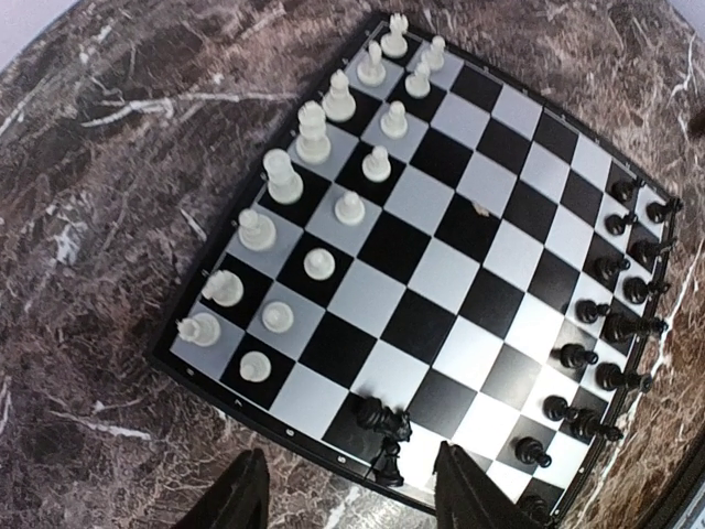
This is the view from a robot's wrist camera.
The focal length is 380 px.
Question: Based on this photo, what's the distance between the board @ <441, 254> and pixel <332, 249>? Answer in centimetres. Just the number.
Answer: 6.0

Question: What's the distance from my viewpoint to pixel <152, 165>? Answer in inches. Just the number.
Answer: 8.9

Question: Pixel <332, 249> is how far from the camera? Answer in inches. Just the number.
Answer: 8.0

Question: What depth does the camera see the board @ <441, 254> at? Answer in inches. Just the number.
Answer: 8.0

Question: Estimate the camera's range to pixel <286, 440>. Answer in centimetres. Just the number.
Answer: 18.6

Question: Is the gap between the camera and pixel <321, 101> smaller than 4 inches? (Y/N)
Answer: N

